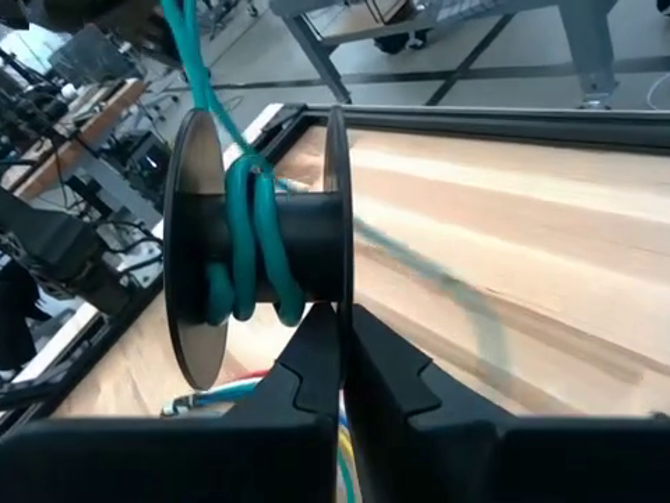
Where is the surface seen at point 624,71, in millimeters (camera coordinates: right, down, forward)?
(931, -580, 1529)

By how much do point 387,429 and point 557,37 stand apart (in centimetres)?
217.7

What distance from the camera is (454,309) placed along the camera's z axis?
13.26 inches

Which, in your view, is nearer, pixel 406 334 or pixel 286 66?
pixel 406 334

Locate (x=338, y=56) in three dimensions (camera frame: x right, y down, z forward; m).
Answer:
(0.018, -1.310, 3.037)

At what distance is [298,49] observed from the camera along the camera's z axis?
356.6 cm

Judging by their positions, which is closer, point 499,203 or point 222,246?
point 222,246

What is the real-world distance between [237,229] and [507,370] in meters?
0.237

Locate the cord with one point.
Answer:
(249, 231)

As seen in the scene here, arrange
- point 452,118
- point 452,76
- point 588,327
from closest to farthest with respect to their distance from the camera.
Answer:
point 588,327 < point 452,118 < point 452,76

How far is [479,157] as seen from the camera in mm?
427

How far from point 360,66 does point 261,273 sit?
284.4 centimetres

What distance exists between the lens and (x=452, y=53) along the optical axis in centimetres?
223.4

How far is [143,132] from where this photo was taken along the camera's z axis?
247.1 centimetres

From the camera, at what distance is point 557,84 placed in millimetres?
1674

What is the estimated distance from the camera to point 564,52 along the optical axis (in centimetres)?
176.4

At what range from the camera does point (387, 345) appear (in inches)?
3.22

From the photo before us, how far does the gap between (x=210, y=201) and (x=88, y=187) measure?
224.7 centimetres
